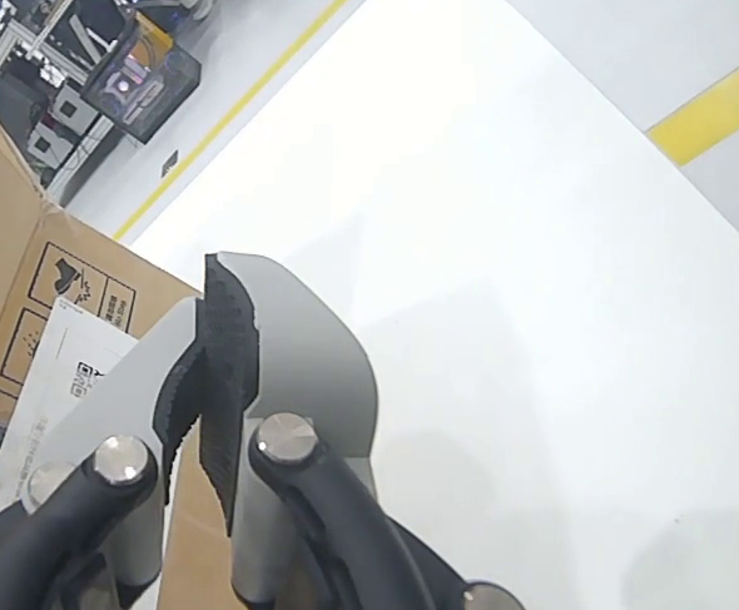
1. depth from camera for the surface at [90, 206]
2.70 meters
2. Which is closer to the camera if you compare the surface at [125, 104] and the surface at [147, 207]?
The surface at [147, 207]
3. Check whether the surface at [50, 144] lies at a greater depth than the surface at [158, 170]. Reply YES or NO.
YES
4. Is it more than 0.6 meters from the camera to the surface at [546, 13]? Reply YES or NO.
YES
